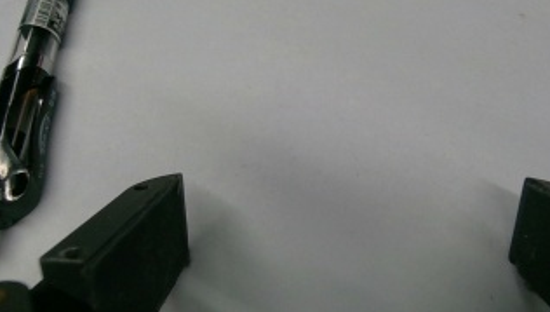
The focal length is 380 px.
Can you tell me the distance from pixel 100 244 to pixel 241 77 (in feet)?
0.265

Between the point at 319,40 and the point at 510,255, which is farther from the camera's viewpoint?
the point at 319,40

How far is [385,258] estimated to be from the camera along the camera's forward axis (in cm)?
9.5

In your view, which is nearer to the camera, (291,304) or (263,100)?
(291,304)

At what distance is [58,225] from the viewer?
0.106 meters

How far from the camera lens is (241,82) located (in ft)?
0.415

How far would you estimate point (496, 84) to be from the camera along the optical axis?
0.119 metres

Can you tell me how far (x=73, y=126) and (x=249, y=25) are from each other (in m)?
0.068

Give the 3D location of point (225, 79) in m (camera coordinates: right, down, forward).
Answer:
(-0.016, -0.025, 0.128)

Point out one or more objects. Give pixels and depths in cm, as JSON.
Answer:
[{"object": "pen", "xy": [18, 119], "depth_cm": 11.4}]

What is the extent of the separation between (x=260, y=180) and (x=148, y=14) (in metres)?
0.082

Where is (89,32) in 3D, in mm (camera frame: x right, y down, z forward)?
(-66, -44, 143)

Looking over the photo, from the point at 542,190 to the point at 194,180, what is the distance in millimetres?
86

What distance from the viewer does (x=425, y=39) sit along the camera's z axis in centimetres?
13.1

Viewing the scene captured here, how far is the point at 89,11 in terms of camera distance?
0.489 ft

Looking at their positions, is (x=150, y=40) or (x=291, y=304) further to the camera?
(x=150, y=40)

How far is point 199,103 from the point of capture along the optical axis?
12.4 cm

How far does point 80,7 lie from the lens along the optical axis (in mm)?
150
